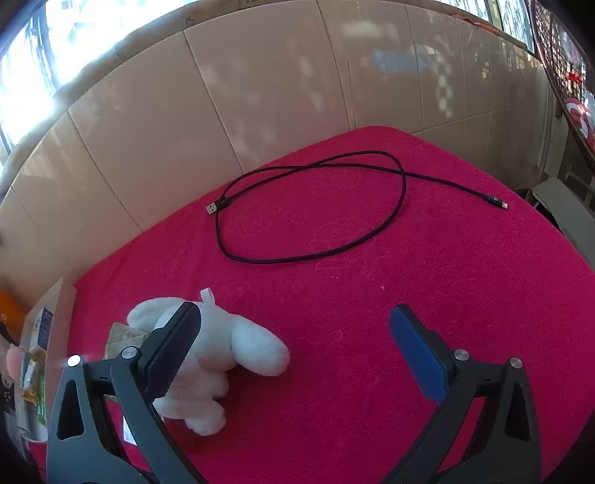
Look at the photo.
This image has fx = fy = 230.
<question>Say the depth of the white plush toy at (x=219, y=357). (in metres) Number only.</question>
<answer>0.122</answer>
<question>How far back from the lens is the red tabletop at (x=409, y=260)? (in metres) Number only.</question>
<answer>0.162</answer>
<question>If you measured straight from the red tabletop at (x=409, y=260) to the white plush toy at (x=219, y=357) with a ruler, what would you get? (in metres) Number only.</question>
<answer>0.151</answer>
